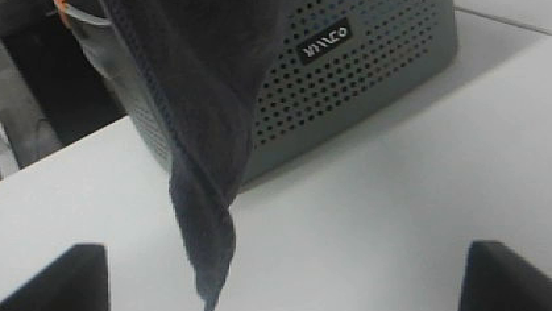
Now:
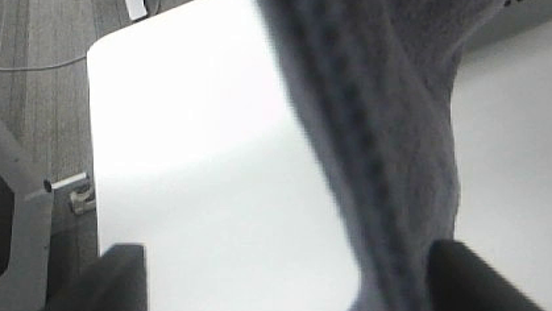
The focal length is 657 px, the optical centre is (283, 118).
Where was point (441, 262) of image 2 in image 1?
on the gripper
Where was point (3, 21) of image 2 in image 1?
out of view
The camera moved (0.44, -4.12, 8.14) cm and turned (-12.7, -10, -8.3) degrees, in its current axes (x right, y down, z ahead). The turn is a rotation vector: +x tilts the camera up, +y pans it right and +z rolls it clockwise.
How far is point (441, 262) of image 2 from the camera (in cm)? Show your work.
Same point in image 1: it moves with the camera, so can't triangulate
Depth: about 11.0 cm
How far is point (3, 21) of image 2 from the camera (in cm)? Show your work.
Same point in image 1: out of view, so can't triangulate
Depth: about 219.7 cm
